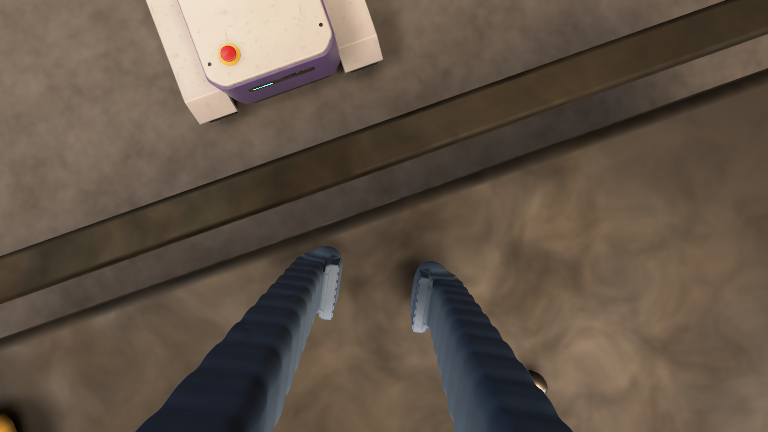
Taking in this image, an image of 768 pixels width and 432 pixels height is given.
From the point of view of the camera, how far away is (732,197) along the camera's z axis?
32.6 cm

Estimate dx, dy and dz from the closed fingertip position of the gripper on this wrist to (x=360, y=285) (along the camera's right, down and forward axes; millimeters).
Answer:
(-13, 3, 27)

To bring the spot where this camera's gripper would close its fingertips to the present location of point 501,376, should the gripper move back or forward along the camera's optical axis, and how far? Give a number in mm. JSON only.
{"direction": "back", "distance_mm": 166}

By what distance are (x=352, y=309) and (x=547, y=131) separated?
3.229 feet

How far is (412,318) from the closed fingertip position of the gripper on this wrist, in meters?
0.036

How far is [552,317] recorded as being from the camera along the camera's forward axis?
33.0cm

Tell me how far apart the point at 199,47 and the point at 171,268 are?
2.015ft

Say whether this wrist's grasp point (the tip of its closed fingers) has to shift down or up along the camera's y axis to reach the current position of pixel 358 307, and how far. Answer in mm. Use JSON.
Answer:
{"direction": "down", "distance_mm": 22}

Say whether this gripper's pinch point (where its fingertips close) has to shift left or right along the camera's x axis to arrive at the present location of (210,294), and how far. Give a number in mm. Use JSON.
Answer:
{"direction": "left", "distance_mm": 136}

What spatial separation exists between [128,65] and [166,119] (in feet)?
0.580

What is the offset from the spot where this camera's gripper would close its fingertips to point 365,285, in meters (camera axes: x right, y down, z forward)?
(-0.009, 0.003, 0.027)

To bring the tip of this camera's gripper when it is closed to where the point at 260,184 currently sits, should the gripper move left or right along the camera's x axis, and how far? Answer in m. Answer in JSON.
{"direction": "left", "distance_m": 0.090}

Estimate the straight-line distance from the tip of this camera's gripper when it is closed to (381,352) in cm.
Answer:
6.7

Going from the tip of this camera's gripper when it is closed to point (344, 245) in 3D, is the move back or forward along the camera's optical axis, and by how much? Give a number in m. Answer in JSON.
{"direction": "forward", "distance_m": 0.025}

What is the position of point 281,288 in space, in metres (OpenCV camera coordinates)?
(-0.050, 0.036, 0.196)

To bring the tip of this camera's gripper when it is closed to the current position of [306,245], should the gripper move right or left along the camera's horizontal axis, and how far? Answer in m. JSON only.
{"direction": "left", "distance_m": 0.057}

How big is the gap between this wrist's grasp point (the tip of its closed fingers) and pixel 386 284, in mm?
29

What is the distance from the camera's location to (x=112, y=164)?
43.68 inches

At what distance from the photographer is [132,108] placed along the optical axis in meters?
1.101

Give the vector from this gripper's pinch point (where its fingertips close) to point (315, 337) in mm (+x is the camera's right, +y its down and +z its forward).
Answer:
(-51, 47, 29)
